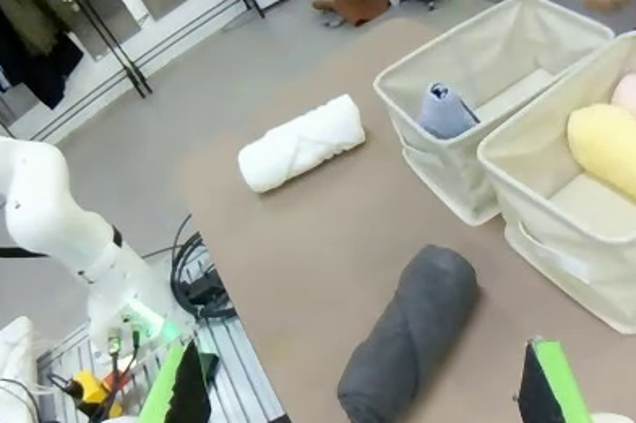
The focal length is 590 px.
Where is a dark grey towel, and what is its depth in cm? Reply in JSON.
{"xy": [417, 329], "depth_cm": 58.0}
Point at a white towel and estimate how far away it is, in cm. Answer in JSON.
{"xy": [330, 130], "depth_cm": 92.7}
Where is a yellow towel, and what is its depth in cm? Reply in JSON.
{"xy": [615, 149], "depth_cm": 63.1}
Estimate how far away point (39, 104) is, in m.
3.855
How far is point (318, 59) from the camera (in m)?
3.250
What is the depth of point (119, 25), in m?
3.949
